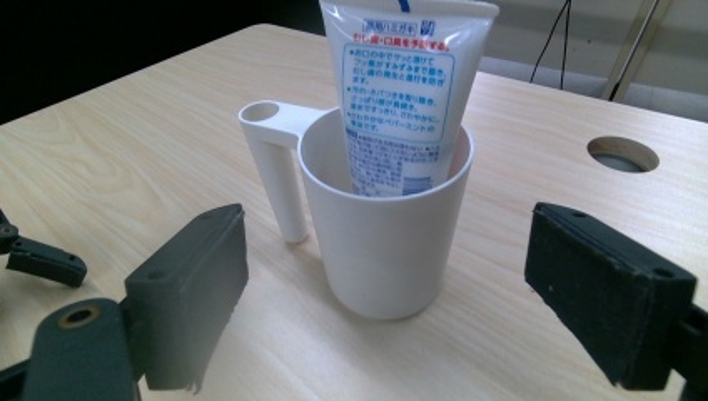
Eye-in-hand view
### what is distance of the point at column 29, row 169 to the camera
Close to 34 cm.

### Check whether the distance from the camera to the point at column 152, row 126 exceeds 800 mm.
nope

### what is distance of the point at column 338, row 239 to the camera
16 cm or so.

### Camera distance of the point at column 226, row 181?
The camera is 30 cm from the point at column 226, row 181.

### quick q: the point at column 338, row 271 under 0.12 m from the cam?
nope

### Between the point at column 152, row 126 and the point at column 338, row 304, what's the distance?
Straight line: 30 cm.

